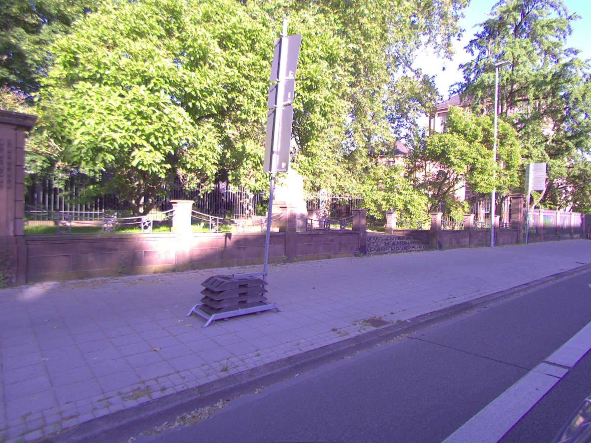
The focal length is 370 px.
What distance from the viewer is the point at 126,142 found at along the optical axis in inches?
229

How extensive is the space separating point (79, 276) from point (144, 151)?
2637 millimetres

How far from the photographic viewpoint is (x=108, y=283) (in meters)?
6.38

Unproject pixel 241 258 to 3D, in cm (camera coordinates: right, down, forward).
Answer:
(-131, 86, 895)

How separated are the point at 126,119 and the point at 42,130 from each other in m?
1.33

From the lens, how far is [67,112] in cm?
625

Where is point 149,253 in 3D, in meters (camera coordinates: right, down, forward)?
(-2.98, 0.63, 7.52)

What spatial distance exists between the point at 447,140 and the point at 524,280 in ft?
35.2

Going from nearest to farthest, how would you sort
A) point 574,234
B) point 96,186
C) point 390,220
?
1. point 96,186
2. point 390,220
3. point 574,234

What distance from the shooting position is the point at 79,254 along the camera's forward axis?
6729 mm

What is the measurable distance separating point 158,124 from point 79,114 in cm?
124

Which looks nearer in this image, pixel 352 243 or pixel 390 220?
pixel 352 243

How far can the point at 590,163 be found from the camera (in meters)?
26.9

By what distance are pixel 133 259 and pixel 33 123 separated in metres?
2.84

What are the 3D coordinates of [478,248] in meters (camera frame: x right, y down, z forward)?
(7.81, 1.12, 15.47)

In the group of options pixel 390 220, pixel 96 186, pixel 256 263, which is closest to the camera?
pixel 256 263

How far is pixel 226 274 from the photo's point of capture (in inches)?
299

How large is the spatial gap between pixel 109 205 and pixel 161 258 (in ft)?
26.2

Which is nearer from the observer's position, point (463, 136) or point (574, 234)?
point (463, 136)

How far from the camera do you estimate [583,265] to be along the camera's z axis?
38.0 feet

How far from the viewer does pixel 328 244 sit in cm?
1082

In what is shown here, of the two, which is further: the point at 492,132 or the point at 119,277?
the point at 492,132

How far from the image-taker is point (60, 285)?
242 inches
